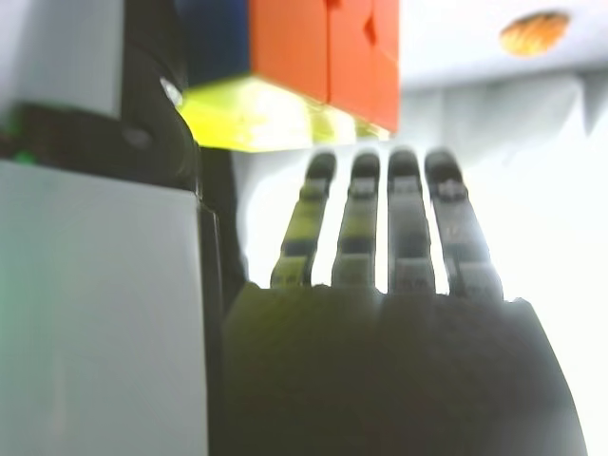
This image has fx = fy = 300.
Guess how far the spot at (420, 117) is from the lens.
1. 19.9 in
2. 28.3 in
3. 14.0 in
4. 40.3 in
3
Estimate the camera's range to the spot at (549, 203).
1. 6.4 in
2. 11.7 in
2
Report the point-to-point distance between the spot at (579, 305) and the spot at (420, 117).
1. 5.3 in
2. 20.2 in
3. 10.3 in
3
